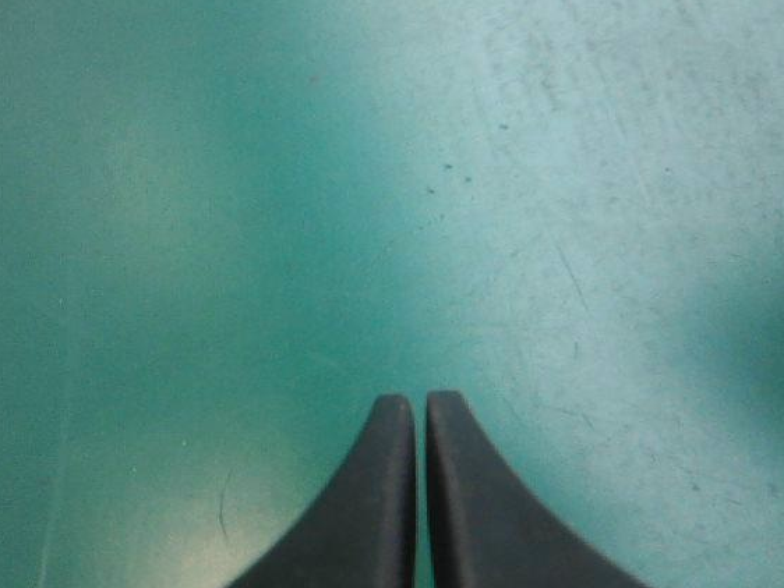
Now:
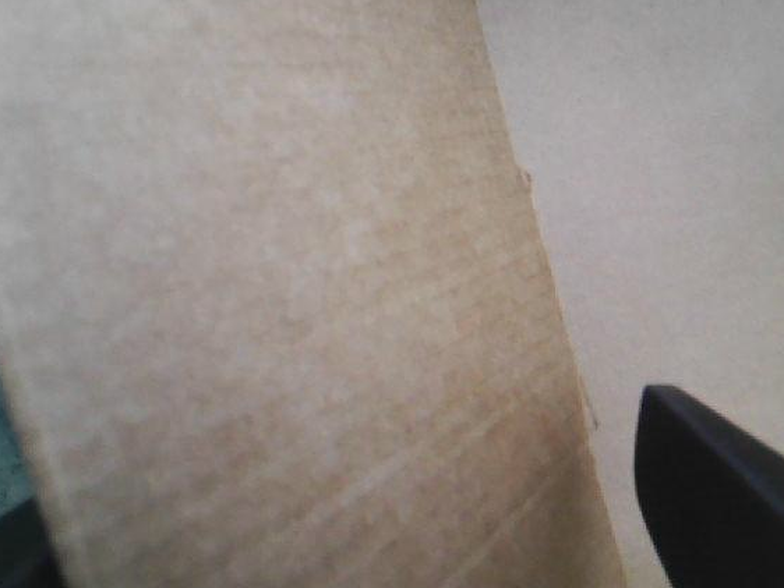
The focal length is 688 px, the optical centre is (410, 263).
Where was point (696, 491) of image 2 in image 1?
on the gripper
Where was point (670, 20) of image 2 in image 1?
out of view
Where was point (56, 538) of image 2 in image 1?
on the gripper
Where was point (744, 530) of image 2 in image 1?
on the gripper
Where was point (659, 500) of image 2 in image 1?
on the gripper
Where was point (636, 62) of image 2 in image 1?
out of view
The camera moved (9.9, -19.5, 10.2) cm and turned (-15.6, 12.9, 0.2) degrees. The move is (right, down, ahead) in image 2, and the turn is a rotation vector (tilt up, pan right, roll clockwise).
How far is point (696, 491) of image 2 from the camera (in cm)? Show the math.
In image 1: it moves with the camera, so can't triangulate
Estimated depth ≈ 9.8 cm
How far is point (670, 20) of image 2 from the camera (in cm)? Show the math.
In image 1: out of view, so can't triangulate
Estimated depth ≈ 18.7 cm
